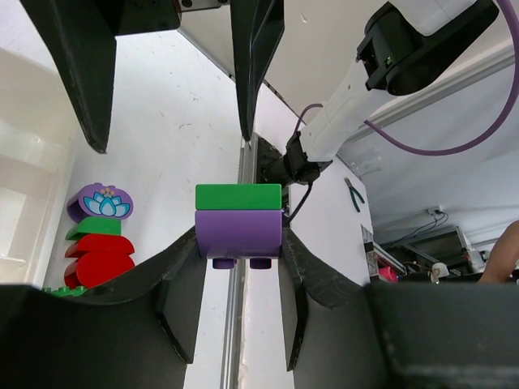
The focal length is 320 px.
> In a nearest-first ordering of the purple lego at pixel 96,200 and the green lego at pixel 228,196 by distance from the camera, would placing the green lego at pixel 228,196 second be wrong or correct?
Wrong
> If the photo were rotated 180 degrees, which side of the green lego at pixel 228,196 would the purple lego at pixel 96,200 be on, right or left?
Right
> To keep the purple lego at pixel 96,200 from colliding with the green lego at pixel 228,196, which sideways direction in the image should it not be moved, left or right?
Right
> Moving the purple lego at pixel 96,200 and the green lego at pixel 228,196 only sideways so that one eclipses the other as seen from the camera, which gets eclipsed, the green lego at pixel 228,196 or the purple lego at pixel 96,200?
The purple lego
